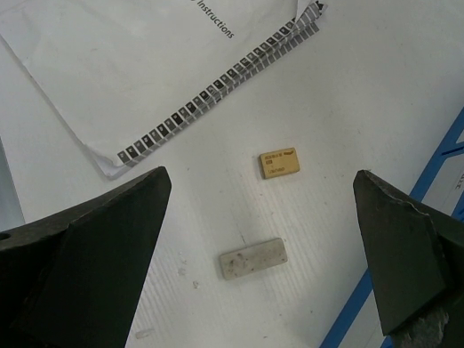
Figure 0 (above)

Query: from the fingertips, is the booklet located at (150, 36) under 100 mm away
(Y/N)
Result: N
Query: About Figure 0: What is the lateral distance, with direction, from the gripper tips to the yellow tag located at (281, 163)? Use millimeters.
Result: right by 10
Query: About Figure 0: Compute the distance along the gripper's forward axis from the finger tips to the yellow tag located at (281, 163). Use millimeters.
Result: 98
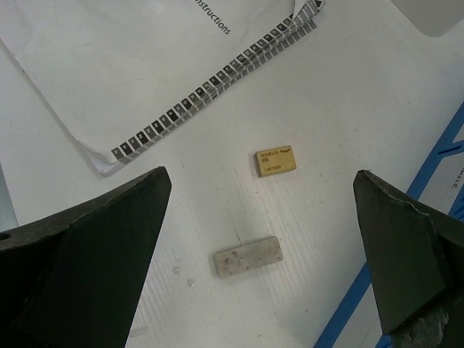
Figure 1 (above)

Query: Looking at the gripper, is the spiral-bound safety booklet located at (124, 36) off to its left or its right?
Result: left
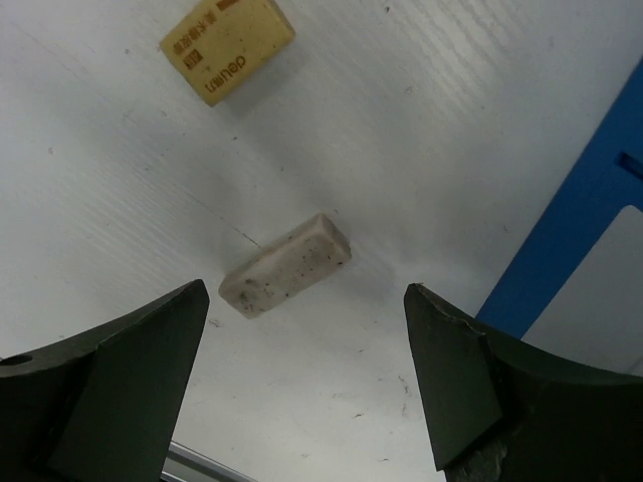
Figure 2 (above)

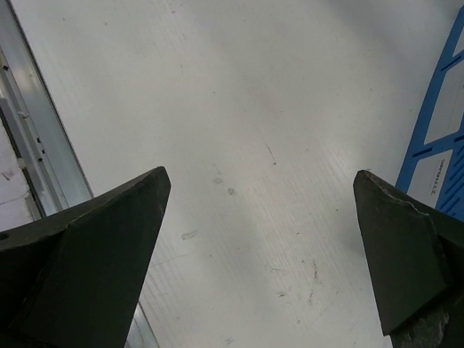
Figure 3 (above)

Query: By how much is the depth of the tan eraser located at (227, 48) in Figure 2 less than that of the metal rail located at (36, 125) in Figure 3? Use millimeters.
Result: 198
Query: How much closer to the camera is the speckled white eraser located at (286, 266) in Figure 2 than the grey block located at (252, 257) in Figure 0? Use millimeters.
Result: 134
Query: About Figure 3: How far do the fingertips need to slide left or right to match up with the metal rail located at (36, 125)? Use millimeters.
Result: left by 207
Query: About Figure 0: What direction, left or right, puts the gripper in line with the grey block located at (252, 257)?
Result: left
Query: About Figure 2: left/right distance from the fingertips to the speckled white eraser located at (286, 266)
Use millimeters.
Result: left by 7
